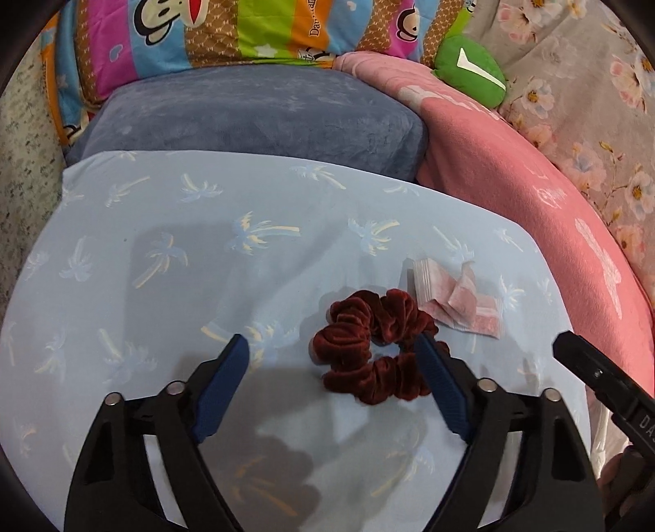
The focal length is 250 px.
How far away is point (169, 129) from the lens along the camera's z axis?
0.257 meters

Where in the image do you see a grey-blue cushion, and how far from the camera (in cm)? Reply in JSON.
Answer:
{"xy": [254, 119], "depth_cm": 32.3}

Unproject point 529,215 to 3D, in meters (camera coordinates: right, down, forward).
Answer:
(0.352, -0.094, 0.346)

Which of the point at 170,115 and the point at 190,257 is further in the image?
the point at 170,115

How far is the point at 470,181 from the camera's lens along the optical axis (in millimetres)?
444

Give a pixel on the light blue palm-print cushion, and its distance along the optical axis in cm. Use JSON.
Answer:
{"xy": [205, 254], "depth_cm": 16.4}

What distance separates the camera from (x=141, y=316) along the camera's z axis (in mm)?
127

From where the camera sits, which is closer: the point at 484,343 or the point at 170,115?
the point at 484,343

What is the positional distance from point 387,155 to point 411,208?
33.2cm

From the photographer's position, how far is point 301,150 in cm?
39.0

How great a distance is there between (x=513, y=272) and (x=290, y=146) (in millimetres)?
371

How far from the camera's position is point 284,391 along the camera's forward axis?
0.415 ft

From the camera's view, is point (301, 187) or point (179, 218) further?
point (301, 187)

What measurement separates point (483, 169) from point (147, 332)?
555mm

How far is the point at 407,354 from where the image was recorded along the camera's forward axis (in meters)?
0.127

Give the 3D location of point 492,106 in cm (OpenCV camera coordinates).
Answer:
(68.4, -69.6, 75.6)

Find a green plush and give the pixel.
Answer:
(471, 70)

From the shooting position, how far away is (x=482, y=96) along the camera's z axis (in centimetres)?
72.2

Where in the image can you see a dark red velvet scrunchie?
(371, 342)

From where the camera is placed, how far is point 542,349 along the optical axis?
18.7cm

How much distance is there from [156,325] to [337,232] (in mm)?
151
